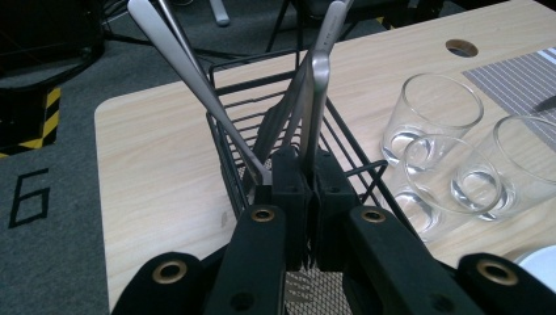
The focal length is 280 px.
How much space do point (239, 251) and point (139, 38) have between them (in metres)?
1.767

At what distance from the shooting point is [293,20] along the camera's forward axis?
1554 millimetres

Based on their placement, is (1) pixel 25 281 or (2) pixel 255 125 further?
(1) pixel 25 281

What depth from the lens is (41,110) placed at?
120.4 centimetres

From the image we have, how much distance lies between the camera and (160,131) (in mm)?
344

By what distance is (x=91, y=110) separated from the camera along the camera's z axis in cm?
121.1

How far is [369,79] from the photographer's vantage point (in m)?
0.408

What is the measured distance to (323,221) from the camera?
0.081m

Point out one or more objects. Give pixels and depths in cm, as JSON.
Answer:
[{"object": "flat steel utensil", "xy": [316, 92], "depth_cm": 7.7}]

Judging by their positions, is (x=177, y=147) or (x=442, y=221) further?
(x=177, y=147)

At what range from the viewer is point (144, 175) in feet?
1.014

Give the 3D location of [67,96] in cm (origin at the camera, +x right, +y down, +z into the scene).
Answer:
(-93.2, -26.9, 125.9)

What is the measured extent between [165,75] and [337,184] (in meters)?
1.442

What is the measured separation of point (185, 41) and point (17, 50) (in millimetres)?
1582

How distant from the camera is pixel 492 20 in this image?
508mm

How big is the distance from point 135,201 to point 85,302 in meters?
0.735

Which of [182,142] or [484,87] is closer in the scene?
[182,142]

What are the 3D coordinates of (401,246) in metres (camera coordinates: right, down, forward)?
(0.027, 0.019, 0.061)
